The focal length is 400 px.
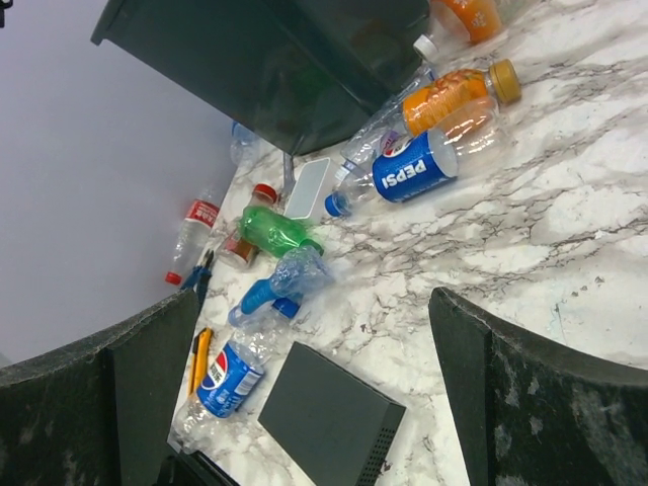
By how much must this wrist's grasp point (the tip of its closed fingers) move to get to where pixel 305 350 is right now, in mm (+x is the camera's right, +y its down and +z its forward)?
(-19, 98, 295)

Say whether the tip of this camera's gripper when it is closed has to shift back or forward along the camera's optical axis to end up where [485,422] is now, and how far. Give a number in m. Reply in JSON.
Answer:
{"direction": "back", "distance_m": 0.053}

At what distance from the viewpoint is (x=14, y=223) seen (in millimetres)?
677

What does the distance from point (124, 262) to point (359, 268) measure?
0.54 meters

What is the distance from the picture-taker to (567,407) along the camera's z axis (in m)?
0.06

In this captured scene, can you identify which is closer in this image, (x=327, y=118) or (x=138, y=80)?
(x=327, y=118)

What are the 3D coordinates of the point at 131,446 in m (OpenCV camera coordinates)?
(-0.050, 0.051, 0.100)

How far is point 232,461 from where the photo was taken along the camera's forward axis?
0.49 metres

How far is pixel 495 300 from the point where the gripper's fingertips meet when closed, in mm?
243

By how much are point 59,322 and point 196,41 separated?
56.3 centimetres

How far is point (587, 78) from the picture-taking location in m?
0.36

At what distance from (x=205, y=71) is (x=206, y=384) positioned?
1.355 ft

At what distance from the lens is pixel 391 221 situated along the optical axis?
18.52 inches

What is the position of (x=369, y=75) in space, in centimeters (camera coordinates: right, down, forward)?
(5.1, -20.8, 48.1)

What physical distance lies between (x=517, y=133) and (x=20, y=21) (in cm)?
83.4

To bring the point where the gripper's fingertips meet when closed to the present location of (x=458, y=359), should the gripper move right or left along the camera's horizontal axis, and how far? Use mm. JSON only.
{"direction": "right", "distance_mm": 44}

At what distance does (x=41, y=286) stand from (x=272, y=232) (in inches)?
18.33

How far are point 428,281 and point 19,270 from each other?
0.69 metres

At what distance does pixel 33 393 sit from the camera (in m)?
0.07

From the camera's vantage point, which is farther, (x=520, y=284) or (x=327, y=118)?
(x=327, y=118)

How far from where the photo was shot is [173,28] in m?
0.46

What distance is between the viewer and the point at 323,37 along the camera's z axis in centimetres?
43.6

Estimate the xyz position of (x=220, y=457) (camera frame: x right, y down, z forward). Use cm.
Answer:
(-13.9, 27.4, 51.0)

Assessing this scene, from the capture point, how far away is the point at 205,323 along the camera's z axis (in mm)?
697

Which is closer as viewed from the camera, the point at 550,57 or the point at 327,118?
the point at 550,57

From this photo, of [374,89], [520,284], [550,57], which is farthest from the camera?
[374,89]

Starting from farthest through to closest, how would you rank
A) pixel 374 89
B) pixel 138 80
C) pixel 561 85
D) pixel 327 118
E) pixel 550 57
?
pixel 138 80 > pixel 327 118 > pixel 374 89 > pixel 550 57 > pixel 561 85
